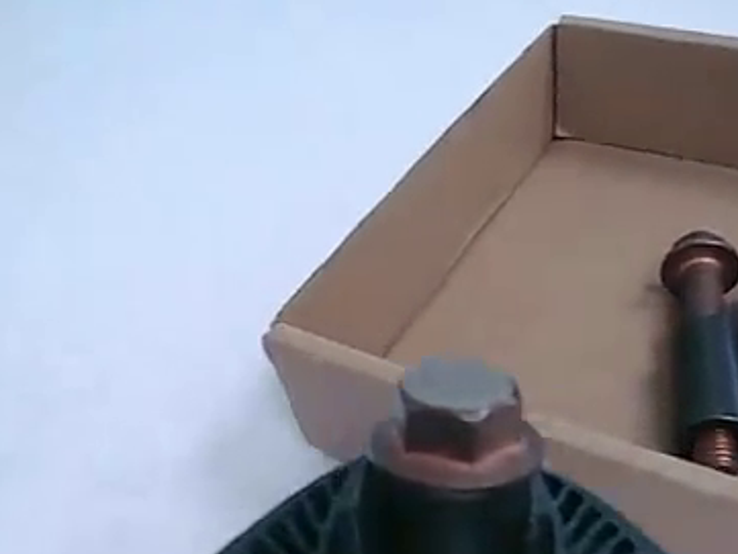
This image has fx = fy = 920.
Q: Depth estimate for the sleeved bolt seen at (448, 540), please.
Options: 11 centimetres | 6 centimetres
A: 11 centimetres
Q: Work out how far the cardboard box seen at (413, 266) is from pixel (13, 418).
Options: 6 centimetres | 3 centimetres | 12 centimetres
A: 12 centimetres
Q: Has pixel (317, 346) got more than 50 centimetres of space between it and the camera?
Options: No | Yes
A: No
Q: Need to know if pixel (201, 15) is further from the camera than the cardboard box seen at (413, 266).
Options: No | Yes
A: Yes
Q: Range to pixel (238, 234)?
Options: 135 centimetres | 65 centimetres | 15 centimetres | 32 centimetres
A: 32 centimetres
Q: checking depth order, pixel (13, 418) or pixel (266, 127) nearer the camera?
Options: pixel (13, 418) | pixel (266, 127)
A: pixel (13, 418)
